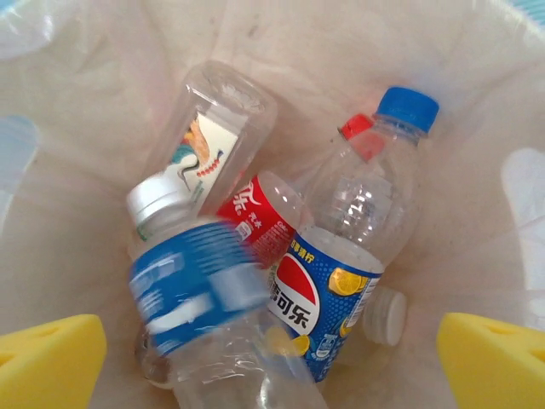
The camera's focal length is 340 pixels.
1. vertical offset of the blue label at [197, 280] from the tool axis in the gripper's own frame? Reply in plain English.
In the gripper frame, the vertical correction needed to align with the blue label at [197, 280] is 28 mm down.
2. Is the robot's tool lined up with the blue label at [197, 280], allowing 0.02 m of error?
no
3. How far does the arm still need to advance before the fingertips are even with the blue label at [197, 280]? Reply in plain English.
The approach depth from the fingertips to the blue label at [197, 280] is about 57 mm.
